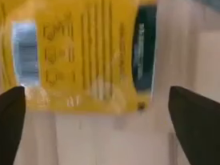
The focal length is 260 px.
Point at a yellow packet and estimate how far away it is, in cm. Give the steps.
Pixel: (75, 42)
Endpoints: (1, 54), (154, 42)
Apparent size = √((154 - 1)² + (54 - 42)²) = 153 px
Actual size ≈ 7.1 cm
Depth = focal length · actual size / apparent size = 260 · 7.1 / 153 = 12.1 cm
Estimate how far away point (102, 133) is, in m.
0.137
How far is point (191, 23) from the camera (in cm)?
11.9
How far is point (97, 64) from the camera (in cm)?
11.6
